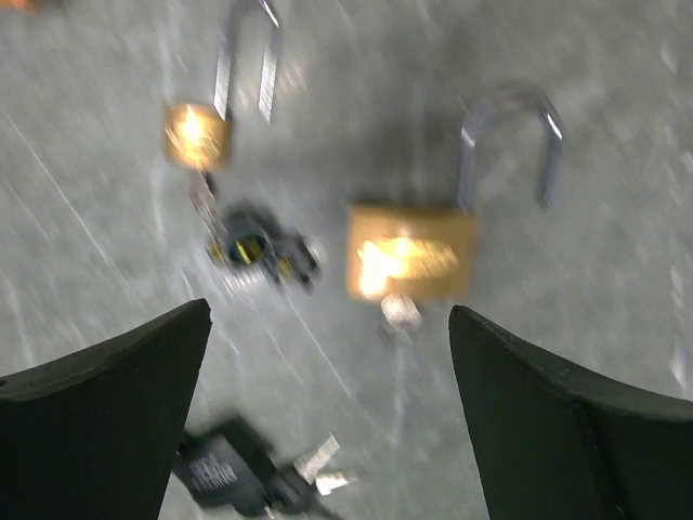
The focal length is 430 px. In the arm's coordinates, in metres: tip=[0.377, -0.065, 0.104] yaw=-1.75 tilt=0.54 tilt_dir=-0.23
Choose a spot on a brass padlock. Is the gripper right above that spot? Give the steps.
Brass padlock: at (196, 129)
Where the gripper would land: (331, 238)
Offset right in the image: about -0.065 m
Offset up in the image: about 0.058 m
Image right, in the arm's axes = (cos(yaw), sin(yaw)) = (cos(-1.75), sin(-1.75)) = (-0.178, -0.984)
Image up, in the arm's axes = (-sin(yaw), cos(yaw)) = (0.984, -0.178)
Move = offset right * image right + offset up * image up = -0.065 * (-0.178, -0.984) + 0.058 * (0.984, -0.178) = (0.069, 0.054) m
New position = tip + move = (0.377, -0.065) + (0.069, 0.054) = (0.446, -0.011) m
Distance to move = sqrt(0.069^2 + 0.054^2) = 0.088 m
Lined up (within 0.02 m)? 0.088 >= 0.02, so no
